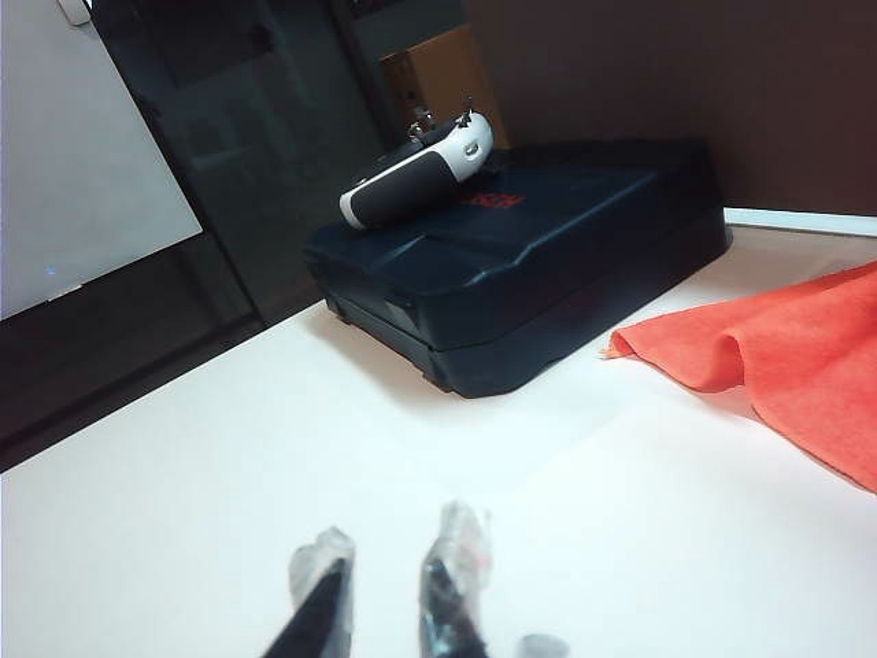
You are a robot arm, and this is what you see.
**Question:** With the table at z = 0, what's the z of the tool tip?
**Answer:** 0.164 m

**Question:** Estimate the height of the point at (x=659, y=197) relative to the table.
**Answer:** 0.074 m

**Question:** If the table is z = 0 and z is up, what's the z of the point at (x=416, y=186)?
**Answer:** 0.124 m

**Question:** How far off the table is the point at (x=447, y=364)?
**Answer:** 0.032 m

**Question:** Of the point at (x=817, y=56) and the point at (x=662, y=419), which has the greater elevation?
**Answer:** The point at (x=817, y=56)

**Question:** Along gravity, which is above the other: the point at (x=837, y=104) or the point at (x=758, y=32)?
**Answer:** The point at (x=758, y=32)

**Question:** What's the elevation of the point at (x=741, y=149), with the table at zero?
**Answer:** 0.076 m

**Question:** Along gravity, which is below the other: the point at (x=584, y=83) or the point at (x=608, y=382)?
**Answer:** The point at (x=608, y=382)

